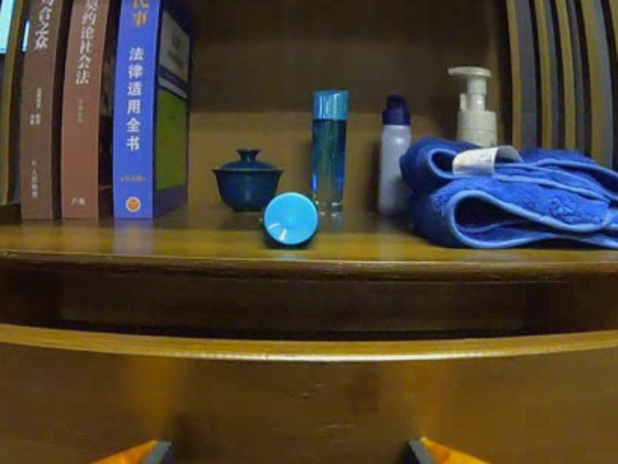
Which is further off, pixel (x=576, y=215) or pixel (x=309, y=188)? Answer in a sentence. Pixel (x=309, y=188) is the farther one.
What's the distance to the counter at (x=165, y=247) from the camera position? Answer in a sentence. The counter at (x=165, y=247) sits about 0.284m away.
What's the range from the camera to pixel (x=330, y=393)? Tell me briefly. Approximately 0.136m.
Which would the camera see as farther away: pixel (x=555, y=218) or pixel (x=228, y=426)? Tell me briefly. Farther: pixel (x=555, y=218)
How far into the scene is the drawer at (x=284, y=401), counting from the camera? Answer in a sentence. The depth is 0.137m.
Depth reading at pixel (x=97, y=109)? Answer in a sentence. It's about 0.415m away.
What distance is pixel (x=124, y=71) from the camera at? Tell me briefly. Depth: 0.412m.
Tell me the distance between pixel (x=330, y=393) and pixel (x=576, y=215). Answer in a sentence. They're about 0.234m apart.
